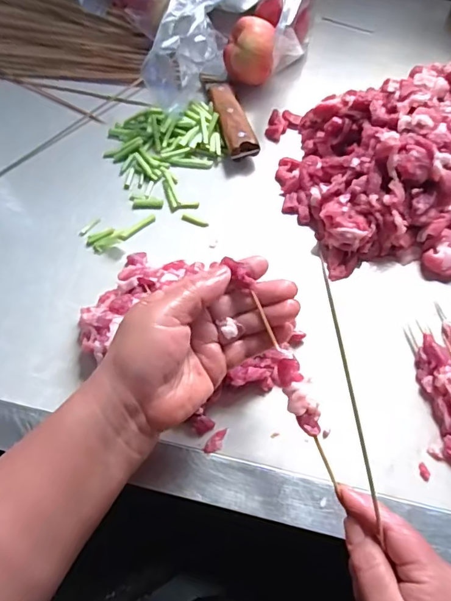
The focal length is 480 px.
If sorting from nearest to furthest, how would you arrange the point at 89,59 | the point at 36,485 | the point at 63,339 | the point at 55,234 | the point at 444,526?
1. the point at 36,485
2. the point at 444,526
3. the point at 63,339
4. the point at 55,234
5. the point at 89,59

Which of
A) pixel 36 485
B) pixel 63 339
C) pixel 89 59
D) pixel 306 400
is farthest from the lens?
pixel 89 59

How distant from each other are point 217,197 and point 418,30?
385mm

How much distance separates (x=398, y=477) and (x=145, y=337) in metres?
0.23

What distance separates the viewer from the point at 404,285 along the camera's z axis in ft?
1.52

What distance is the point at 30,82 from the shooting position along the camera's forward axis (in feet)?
1.90

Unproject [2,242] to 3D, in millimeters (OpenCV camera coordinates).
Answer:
(-222, -57, 475)

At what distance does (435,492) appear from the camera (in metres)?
0.37

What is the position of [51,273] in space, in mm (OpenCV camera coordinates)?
(-167, -26, 459)

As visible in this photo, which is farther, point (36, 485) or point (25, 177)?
point (25, 177)

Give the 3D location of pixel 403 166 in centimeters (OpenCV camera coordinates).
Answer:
(16.3, -12.3, 43.7)

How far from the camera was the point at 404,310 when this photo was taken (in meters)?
0.45

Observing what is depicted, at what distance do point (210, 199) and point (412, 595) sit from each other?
376 millimetres

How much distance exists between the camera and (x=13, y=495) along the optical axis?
0.905 feet

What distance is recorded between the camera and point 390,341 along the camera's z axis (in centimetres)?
43.2

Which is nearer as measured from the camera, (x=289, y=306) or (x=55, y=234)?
(x=289, y=306)

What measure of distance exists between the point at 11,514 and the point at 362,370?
0.29 meters

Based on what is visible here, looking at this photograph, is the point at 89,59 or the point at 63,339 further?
the point at 89,59

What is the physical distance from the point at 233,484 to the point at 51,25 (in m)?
0.61

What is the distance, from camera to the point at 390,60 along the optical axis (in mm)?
619

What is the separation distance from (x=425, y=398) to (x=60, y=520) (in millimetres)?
294

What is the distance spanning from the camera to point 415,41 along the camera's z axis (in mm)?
627

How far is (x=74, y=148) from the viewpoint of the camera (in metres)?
0.53
